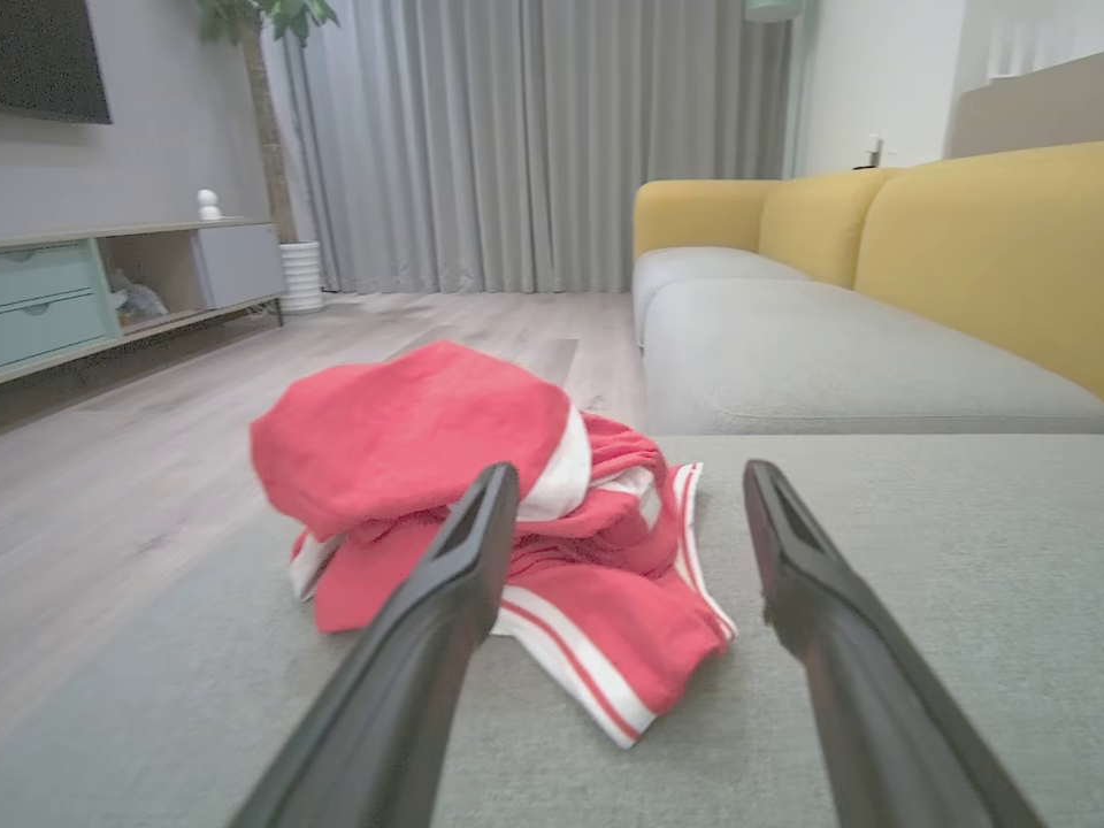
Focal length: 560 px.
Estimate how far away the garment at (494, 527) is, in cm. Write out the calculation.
Actual span: about 22.8 cm
Endpoints: (251, 434), (726, 616)
Span in pixels = sqrt((726 - 251)^2 + (616 - 434)^2) = 509 px
Depth = focal length * actual span / span in pixels = 560 * 22.8 / 509 = 25.1 cm
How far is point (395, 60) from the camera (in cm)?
321.2
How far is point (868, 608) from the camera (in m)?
0.071
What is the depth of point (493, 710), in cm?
22.5
